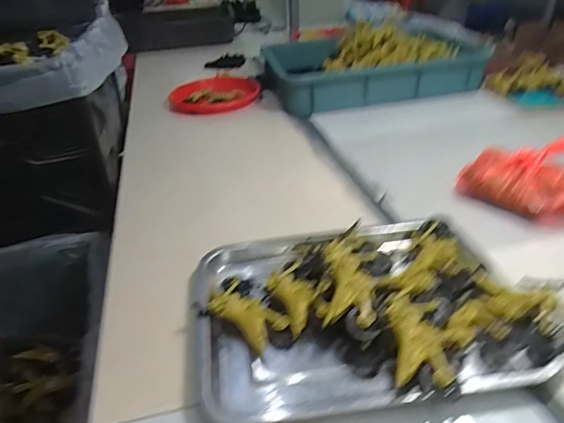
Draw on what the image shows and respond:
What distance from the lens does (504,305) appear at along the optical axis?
467 mm

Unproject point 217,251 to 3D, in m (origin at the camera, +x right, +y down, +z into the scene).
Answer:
(-0.086, 0.053, 0.576)

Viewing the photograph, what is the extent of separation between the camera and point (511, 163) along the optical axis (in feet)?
2.169

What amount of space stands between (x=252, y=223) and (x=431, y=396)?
720 mm

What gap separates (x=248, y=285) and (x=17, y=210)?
46.7cm

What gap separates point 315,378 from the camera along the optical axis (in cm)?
43.6

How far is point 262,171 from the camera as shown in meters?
1.084

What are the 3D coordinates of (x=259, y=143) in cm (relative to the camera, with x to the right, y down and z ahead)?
(-5.6, -16.5, 105.9)

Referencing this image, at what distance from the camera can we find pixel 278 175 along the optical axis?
1048 mm

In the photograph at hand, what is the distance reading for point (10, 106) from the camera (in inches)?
23.44

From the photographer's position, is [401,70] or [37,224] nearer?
[37,224]

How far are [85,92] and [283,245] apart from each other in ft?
1.258

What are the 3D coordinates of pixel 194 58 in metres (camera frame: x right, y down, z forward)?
(-0.320, -0.559, 1.586)

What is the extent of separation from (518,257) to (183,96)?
88.4cm

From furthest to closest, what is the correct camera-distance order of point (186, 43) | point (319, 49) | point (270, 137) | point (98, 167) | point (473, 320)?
point (186, 43)
point (319, 49)
point (270, 137)
point (98, 167)
point (473, 320)

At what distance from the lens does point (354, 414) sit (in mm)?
391

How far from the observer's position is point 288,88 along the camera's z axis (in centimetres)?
100.8

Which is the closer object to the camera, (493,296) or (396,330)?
(396,330)

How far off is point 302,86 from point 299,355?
2.312 feet

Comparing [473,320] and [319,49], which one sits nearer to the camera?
[473,320]

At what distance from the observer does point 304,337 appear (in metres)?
0.473

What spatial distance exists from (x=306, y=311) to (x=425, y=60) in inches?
32.34

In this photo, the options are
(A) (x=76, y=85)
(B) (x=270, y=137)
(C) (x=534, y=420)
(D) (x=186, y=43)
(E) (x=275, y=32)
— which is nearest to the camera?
(C) (x=534, y=420)
